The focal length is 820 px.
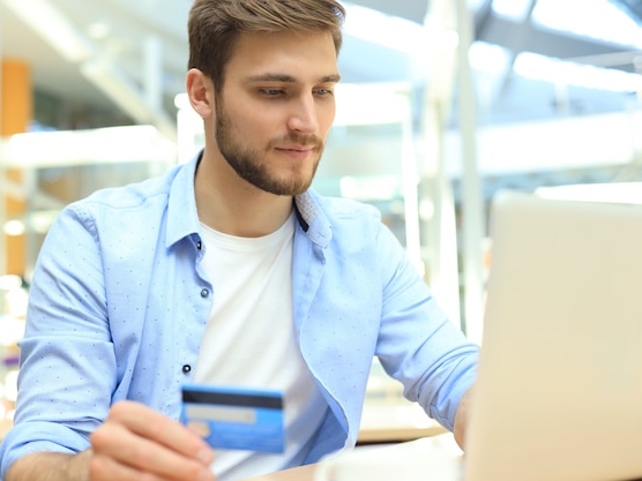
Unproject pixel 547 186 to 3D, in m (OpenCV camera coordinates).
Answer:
(2.08, -0.50, 7.55)

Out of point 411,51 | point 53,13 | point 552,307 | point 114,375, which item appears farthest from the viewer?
point 411,51

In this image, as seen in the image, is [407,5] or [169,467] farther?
[407,5]

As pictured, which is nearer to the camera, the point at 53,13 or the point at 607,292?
the point at 607,292

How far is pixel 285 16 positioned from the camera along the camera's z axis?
1.38 metres

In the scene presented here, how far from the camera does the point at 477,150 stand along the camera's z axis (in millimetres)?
3104

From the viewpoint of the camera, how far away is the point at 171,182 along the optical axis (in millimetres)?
1509

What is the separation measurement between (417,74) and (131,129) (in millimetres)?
2849

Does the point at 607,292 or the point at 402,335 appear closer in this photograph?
the point at 607,292

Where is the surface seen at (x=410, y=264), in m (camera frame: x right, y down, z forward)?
(0.17, 0.05, 1.58)

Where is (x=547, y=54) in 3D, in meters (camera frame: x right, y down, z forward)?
(1.98, -1.62, 7.20)

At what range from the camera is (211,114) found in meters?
1.56

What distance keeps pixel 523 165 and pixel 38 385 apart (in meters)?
7.13

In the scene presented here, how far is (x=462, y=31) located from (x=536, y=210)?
8.82 ft

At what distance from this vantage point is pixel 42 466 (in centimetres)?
97

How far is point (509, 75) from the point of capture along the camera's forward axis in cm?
753

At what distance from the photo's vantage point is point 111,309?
1291 millimetres

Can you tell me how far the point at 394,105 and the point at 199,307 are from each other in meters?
2.94

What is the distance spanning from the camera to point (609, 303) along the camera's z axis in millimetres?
724

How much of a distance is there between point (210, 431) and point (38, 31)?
5.49 m

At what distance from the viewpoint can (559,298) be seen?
698 mm

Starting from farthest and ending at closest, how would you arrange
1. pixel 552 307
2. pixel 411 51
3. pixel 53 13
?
pixel 411 51
pixel 53 13
pixel 552 307

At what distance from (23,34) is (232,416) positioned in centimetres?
567
